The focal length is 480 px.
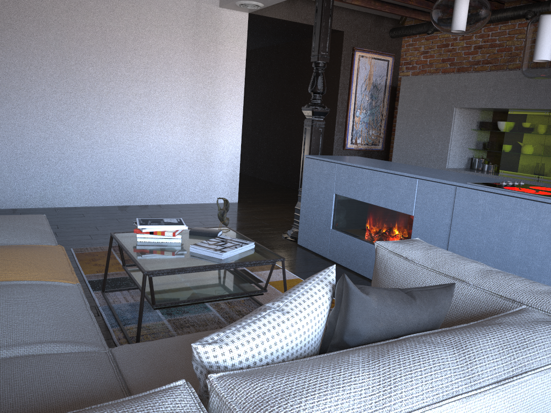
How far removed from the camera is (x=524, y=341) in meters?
1.15

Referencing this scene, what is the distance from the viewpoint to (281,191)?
765 centimetres

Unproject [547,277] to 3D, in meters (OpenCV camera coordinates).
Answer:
(1.37, 0.34, 2.40)

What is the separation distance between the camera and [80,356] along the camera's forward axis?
4.82 feet

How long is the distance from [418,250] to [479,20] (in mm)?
1760

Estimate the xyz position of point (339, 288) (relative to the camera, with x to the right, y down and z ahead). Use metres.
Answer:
(0.16, 0.19, 1.18)

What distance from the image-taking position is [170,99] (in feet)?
18.7

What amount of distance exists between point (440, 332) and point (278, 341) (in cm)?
44

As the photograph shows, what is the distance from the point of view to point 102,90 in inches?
209

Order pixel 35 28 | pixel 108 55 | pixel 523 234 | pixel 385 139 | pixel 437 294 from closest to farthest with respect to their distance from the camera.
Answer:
pixel 437 294
pixel 523 234
pixel 35 28
pixel 108 55
pixel 385 139

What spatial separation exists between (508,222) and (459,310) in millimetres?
1174

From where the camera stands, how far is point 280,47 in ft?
27.0

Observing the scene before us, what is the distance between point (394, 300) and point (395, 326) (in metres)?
0.06

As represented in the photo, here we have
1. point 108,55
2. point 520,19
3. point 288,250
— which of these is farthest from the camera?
point 520,19

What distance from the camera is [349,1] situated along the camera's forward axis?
5.90 meters

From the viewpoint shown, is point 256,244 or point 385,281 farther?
point 256,244

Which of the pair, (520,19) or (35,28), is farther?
(520,19)

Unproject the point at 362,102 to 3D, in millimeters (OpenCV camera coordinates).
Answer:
(1294, -1587, 7064)

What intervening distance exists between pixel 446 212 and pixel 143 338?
190 cm

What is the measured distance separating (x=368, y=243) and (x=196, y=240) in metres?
1.39

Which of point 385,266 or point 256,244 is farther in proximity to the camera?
point 256,244

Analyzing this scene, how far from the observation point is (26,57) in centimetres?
490

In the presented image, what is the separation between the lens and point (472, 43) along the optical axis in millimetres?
6210
